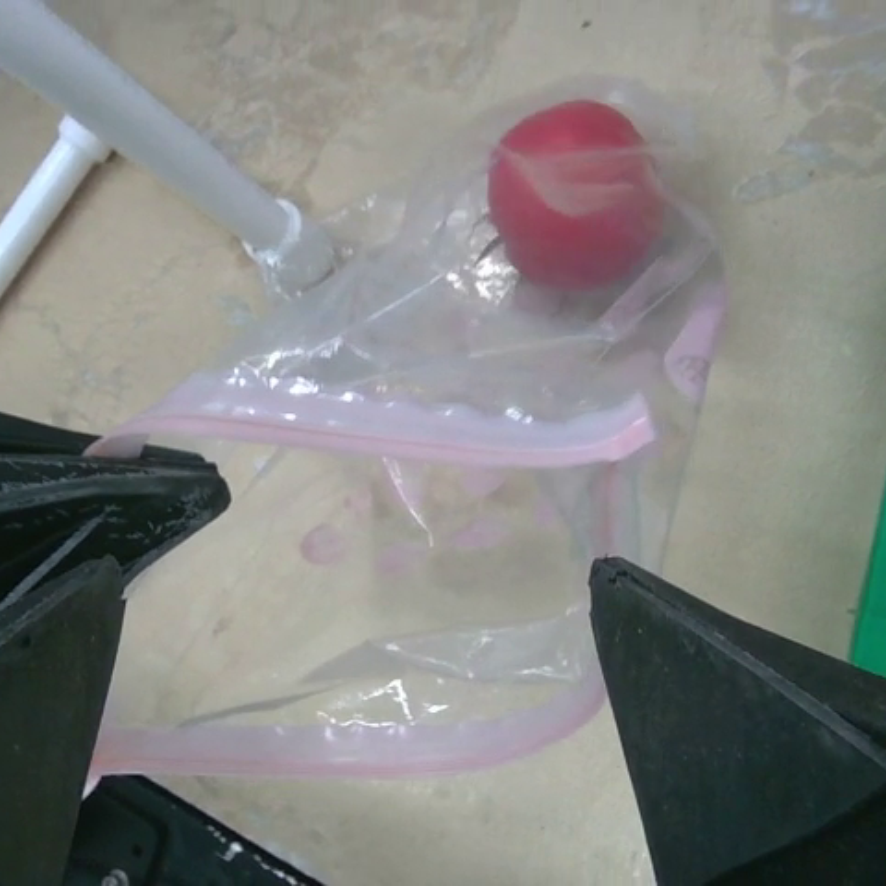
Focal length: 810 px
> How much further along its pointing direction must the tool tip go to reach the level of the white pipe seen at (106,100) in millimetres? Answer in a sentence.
The white pipe seen at (106,100) is 205 mm ahead.
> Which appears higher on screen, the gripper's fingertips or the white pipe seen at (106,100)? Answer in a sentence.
The white pipe seen at (106,100) is higher in the picture.
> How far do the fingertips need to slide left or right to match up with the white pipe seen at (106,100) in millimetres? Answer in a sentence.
My estimate is 91 mm left.
